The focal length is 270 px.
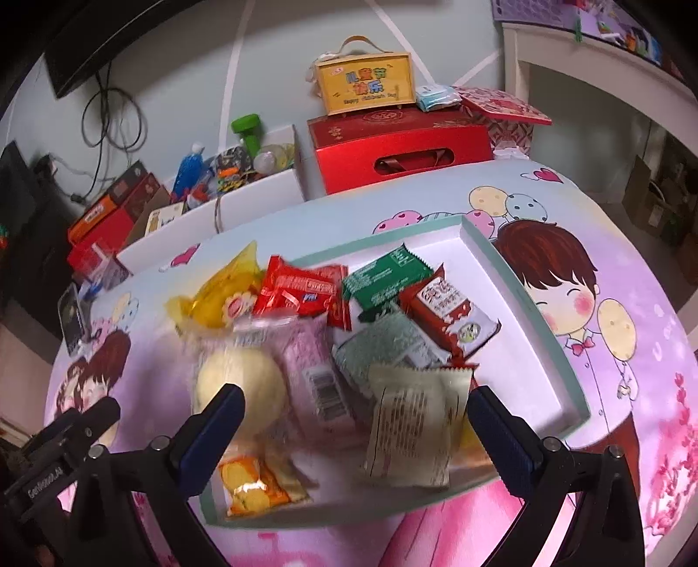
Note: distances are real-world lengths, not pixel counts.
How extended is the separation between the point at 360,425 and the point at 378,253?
172 millimetres

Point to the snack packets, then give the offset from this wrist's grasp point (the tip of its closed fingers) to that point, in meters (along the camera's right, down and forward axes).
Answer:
[349, 348], offset (-0.004, -0.007, 0.065)

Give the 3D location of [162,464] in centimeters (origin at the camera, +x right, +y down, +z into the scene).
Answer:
(-5.3, 4.3, 5.0)

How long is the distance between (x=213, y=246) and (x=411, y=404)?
35.5cm

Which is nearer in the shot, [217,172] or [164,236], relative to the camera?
[164,236]

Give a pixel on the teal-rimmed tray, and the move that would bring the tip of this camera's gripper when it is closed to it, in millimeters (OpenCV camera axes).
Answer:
(562, 384), offset (161, 22, 25)

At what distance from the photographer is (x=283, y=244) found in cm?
32.6

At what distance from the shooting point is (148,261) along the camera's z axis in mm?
413

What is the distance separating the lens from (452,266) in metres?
0.256

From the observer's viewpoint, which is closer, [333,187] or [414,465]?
[414,465]

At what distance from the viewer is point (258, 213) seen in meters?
0.408

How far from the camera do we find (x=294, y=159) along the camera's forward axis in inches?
16.05

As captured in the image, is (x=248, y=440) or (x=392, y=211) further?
(x=392, y=211)

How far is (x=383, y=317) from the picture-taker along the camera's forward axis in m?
0.203

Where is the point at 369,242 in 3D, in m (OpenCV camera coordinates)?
(0.016, -0.066, 0.265)

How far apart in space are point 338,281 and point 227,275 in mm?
103

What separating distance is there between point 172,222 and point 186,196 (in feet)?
0.689

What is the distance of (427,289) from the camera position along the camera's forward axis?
0.700 feet

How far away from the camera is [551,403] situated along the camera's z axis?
16.0 cm
